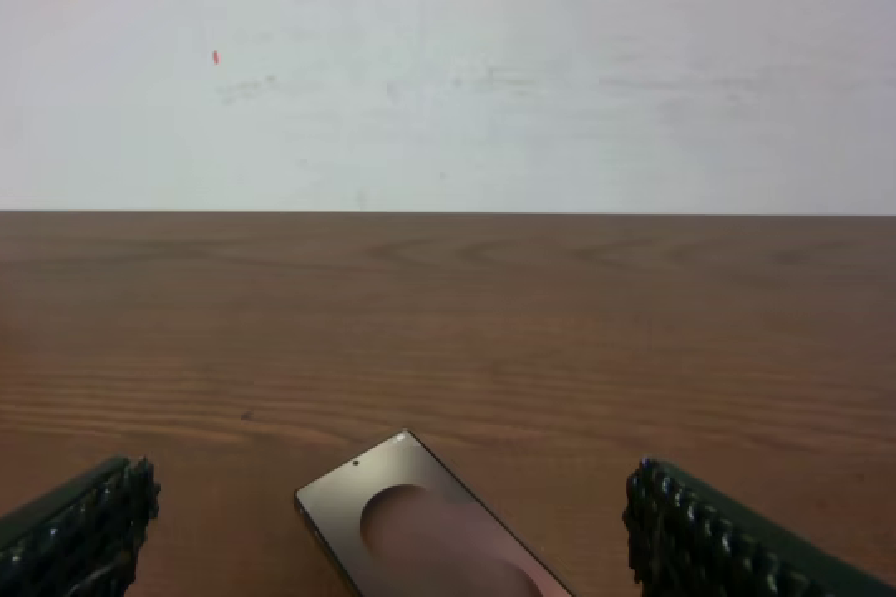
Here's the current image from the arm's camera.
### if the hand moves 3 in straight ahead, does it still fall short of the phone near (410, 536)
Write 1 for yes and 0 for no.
1

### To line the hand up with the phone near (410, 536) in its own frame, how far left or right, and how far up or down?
right by 0.4 in / down by 5.8 in

